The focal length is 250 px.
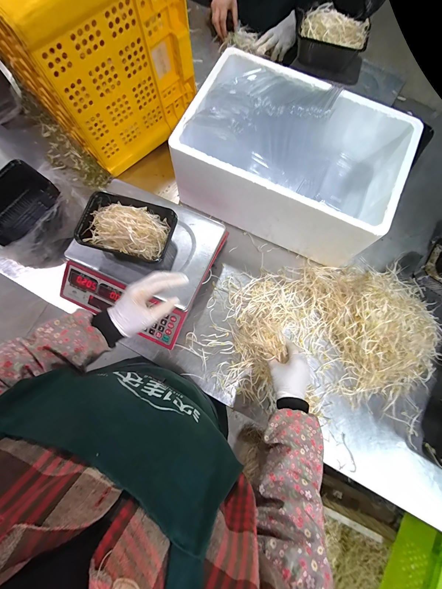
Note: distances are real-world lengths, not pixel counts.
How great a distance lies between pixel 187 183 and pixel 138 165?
8.65 inches

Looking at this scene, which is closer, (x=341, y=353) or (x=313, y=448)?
(x=313, y=448)

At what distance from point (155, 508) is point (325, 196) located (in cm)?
69.6

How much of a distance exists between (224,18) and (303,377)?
3.652 feet

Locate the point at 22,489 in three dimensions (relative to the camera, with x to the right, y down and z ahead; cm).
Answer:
(-15.5, 15.3, 19.3)

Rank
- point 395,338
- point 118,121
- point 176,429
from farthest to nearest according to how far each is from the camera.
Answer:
point 118,121 > point 395,338 > point 176,429

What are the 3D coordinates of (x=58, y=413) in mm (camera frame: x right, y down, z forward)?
(-162, 119, 245)

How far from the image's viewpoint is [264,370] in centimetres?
57.4

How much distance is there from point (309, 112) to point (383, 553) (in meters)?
1.385

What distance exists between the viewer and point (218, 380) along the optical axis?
58.6cm

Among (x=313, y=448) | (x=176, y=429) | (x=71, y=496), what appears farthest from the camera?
(x=313, y=448)

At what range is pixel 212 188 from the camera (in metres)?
0.595

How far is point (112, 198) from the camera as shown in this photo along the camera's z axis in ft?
1.644

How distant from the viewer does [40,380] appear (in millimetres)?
286

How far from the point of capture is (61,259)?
657 mm

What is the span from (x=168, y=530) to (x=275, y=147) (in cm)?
68.1

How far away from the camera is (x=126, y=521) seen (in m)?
0.204

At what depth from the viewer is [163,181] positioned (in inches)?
28.09

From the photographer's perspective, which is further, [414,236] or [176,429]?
[414,236]

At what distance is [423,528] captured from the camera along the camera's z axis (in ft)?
2.170

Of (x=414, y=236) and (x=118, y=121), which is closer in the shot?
(x=118, y=121)

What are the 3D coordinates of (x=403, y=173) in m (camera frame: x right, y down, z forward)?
(0.371, -0.247, 0.502)

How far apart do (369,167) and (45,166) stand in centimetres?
90.0
